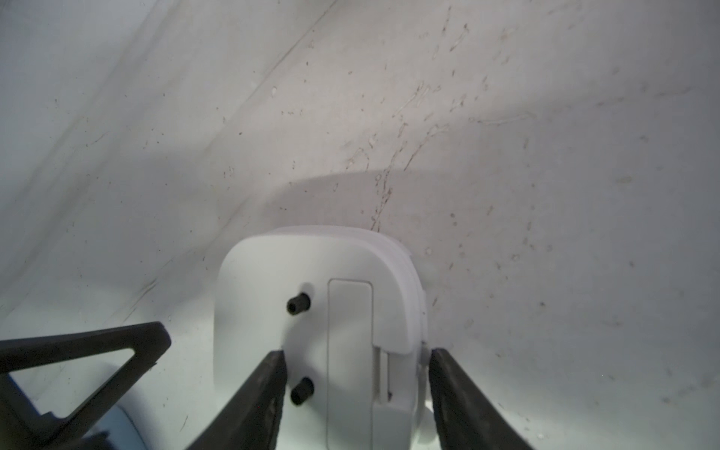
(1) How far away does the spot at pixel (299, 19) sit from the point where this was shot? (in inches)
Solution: 5.7 inches
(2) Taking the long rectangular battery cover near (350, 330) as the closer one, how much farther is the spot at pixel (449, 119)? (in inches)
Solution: 0.9 inches
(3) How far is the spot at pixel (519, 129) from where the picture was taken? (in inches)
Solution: 4.1 inches
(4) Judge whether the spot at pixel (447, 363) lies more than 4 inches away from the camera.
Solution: No
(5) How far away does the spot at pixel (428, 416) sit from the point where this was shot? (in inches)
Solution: 4.2 inches
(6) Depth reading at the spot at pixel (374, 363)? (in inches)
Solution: 3.5 inches
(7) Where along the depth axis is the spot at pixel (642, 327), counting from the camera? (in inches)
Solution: 3.5 inches
